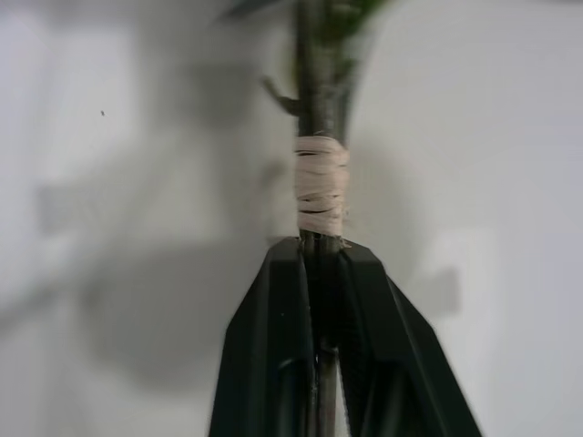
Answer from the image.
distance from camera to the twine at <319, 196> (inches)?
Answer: 3.5 in.
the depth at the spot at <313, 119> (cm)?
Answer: 8.7 cm.
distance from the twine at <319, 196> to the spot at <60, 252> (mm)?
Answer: 92 mm.
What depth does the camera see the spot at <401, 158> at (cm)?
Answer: 12.0 cm.
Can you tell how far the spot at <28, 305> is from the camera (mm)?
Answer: 119 mm.
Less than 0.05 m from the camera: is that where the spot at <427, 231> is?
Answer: No.
